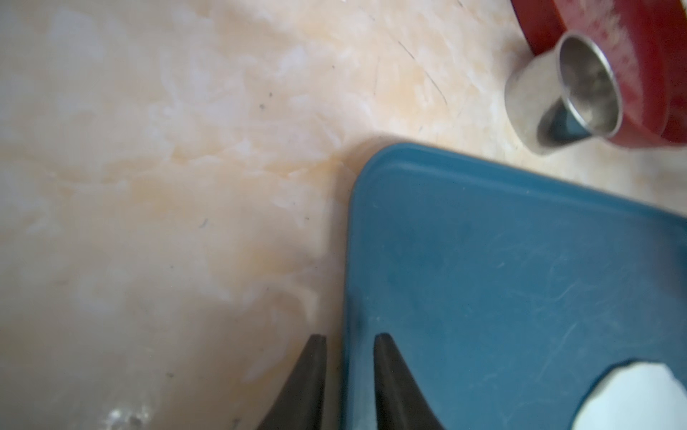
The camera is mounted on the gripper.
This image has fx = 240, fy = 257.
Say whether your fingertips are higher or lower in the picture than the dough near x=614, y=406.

Higher

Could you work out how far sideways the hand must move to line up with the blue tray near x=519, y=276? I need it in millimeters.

right 105

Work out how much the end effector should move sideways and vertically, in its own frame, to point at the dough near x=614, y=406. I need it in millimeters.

right 173 and down 87

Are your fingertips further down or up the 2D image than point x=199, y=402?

Up

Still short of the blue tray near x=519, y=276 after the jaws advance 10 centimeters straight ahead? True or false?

False

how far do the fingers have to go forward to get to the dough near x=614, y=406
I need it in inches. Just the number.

0.9

